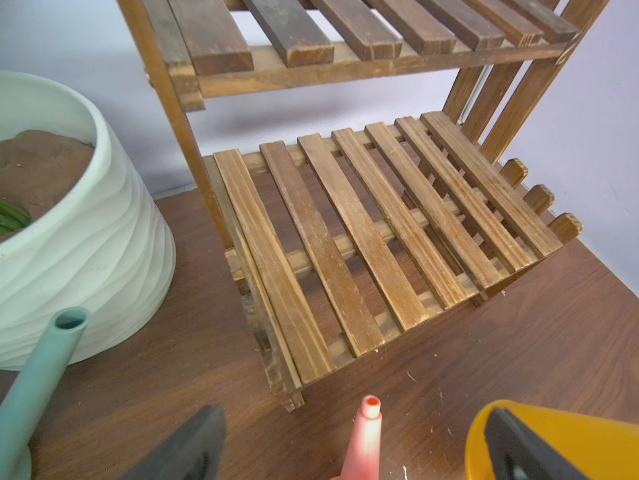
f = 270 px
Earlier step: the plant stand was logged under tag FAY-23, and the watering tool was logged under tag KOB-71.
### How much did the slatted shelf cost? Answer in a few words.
Can't tell from the photo

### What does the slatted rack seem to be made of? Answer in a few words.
Brown wood

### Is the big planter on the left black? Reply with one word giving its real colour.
White

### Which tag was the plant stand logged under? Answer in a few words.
Tag FAY-23

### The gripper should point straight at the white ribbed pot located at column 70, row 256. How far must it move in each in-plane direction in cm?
19.9 cm left, 0.2 cm up

